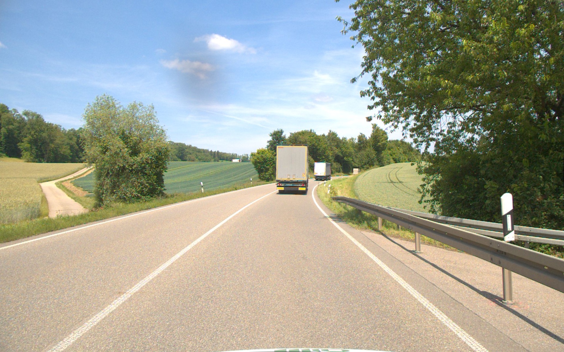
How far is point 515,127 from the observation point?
11.7 meters

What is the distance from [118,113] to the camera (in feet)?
124

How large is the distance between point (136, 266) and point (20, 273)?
5.62 feet

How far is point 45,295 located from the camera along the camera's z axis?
19.5 ft

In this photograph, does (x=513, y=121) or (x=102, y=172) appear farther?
(x=102, y=172)

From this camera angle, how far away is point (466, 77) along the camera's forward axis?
11000mm

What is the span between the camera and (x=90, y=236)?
38.4 feet

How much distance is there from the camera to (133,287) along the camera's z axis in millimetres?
6413

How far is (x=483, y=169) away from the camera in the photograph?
43.0 feet

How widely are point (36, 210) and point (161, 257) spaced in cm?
3166

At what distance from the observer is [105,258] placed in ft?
28.4

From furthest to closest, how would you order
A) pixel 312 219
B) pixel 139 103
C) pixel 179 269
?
pixel 139 103, pixel 312 219, pixel 179 269

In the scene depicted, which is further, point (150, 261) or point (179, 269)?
point (150, 261)

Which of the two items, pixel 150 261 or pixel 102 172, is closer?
pixel 150 261

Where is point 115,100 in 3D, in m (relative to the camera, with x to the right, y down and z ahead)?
(-14.36, -5.81, 39.83)

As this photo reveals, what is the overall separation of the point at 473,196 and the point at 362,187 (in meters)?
64.5

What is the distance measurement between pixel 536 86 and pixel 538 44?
966 mm

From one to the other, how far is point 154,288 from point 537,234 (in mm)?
8386

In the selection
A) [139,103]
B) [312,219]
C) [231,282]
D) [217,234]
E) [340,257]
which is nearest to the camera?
[231,282]

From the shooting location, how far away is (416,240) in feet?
38.6

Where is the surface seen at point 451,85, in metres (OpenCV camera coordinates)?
(3.94, -2.01, 11.36)

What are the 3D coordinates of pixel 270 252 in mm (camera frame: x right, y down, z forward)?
(-313, 1504, 9485)

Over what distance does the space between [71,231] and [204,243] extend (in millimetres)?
4559
